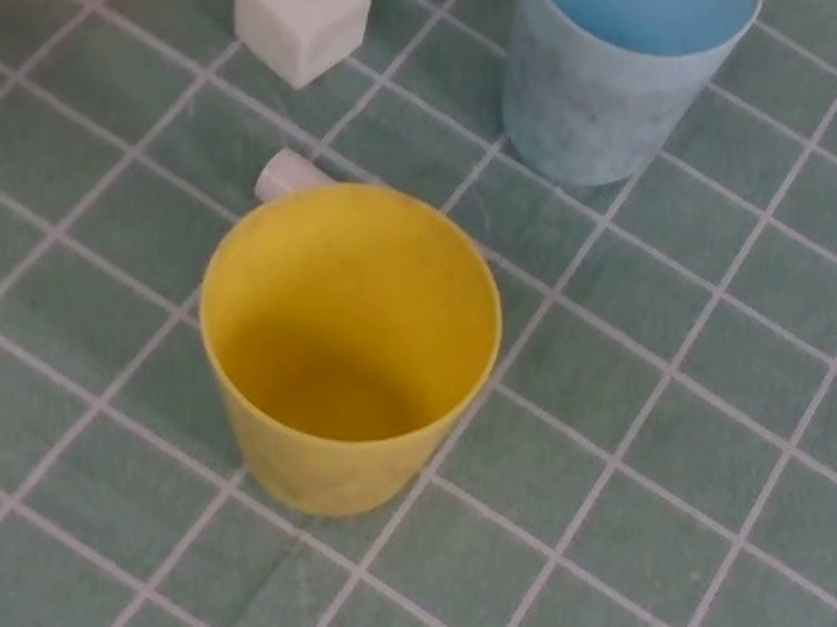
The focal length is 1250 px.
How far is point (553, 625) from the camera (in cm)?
39.7
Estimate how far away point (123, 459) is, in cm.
39.1
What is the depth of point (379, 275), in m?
0.37
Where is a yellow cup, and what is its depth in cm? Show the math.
Location: (352, 312)
Endpoints: (310, 191), (404, 483)
Apparent size = sqrt((404 - 310)^2 + (483 - 191)^2) = 307 px
Physical size ≈ 8.8 cm
Distance from the camera = focal length * physical size / apparent size = 1250 * 8.8 / 307 = 35.8 cm
